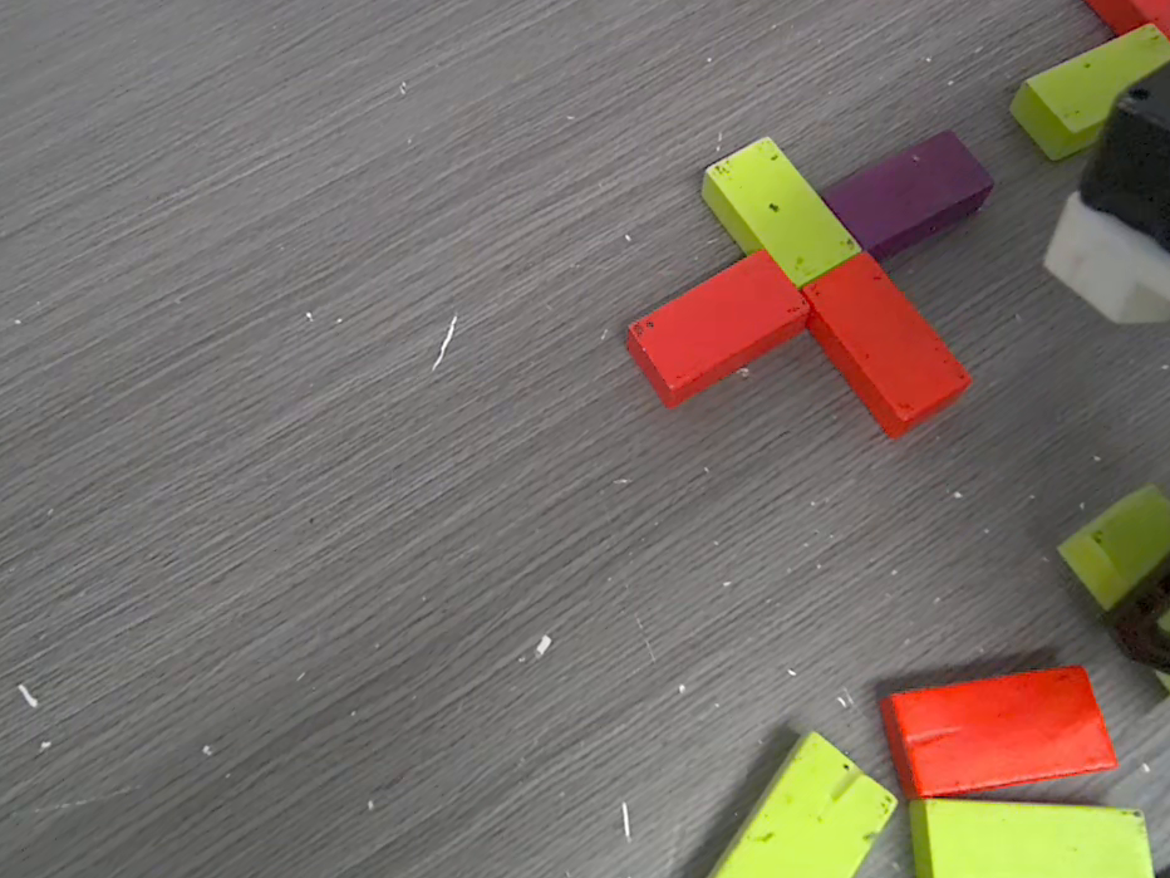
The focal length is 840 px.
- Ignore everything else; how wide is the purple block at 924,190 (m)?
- Close to 0.033 m.
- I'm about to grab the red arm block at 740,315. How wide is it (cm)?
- 3.2 cm wide.
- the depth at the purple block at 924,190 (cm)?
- I'd say 31.4 cm.
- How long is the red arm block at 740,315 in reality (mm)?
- Approximately 62 mm.
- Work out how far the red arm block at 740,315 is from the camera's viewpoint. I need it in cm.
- The red arm block at 740,315 sits about 30.2 cm away.
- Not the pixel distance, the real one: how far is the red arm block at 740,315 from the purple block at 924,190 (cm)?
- It's about 8.6 cm.
